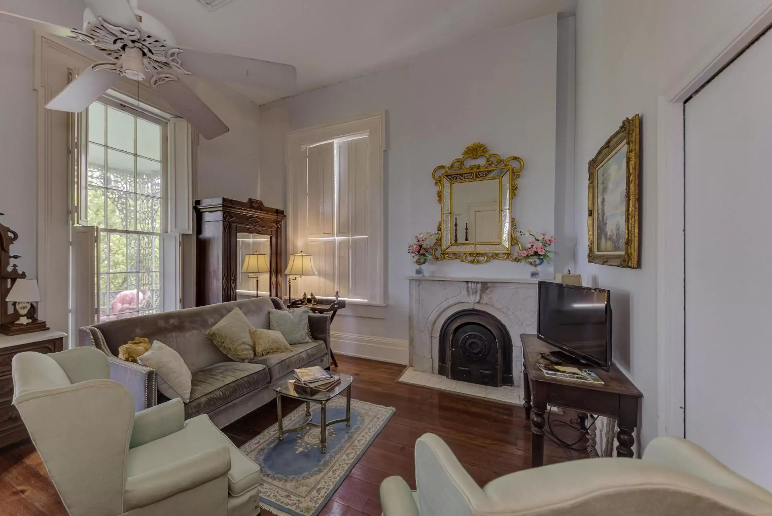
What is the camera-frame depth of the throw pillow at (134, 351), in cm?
199.4
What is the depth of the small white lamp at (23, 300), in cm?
230.3
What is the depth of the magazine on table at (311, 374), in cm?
219.7
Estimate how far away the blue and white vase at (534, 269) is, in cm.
310.9
